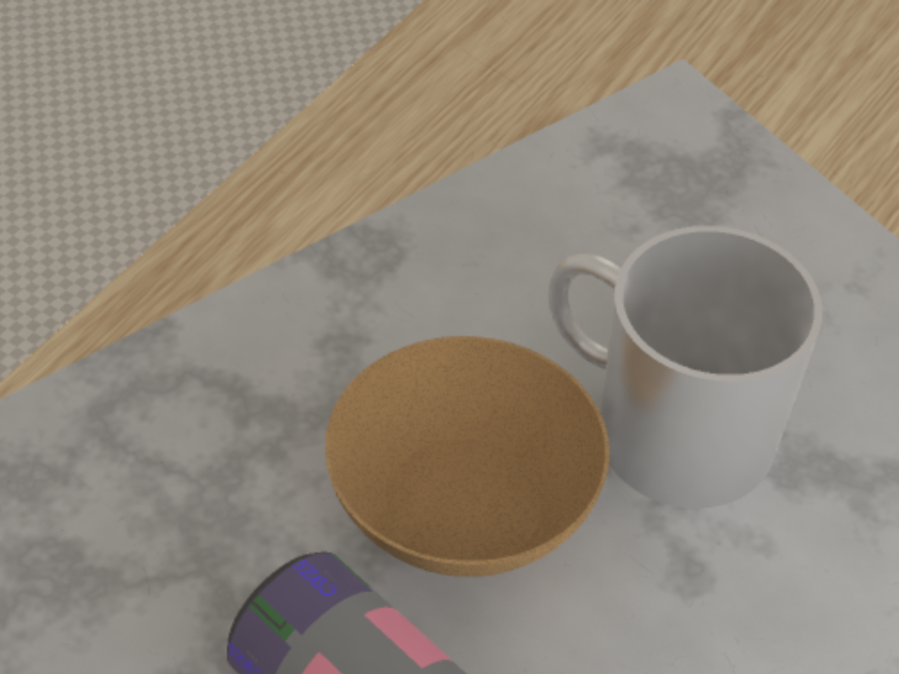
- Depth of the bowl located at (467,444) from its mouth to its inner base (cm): 4
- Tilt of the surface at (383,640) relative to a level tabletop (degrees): 16
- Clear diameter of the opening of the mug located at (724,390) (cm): 9
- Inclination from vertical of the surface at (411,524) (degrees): 90
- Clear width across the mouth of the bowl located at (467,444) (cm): 13
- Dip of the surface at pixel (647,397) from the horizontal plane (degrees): 88
